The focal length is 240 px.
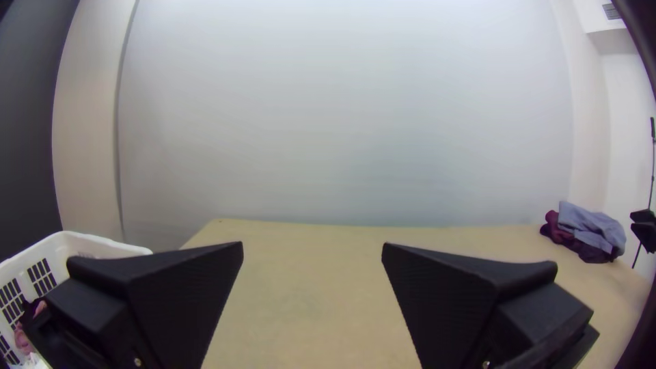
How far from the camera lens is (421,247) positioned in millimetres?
420

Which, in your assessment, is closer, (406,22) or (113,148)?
(406,22)

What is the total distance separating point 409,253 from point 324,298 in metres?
0.224

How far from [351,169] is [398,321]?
394mm

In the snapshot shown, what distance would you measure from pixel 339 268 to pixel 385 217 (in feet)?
0.975

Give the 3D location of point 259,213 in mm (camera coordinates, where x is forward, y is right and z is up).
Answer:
(588, -133, -62)

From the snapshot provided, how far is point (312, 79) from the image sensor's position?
52.1cm

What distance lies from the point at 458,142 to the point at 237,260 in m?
0.658

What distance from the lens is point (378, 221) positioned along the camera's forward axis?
0.599 meters

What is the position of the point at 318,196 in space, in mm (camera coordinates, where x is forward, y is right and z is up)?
(583, 18, -18)

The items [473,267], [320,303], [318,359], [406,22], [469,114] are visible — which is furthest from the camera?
[469,114]

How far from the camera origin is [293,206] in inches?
23.13

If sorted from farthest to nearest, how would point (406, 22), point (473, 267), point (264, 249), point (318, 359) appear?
point (406, 22), point (264, 249), point (318, 359), point (473, 267)

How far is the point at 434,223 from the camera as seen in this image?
60.5 centimetres

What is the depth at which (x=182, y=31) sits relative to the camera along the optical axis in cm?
47.9

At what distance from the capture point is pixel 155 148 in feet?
1.808

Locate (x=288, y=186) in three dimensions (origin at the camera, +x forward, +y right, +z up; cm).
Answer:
(57.7, -5.6, 0.7)

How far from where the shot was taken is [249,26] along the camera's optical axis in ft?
1.592

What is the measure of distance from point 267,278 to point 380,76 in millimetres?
510

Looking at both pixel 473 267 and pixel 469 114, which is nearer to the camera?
pixel 473 267

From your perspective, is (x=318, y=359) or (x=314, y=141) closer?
(x=318, y=359)

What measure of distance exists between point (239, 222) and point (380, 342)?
0.375 m

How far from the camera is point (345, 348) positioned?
0.647 feet
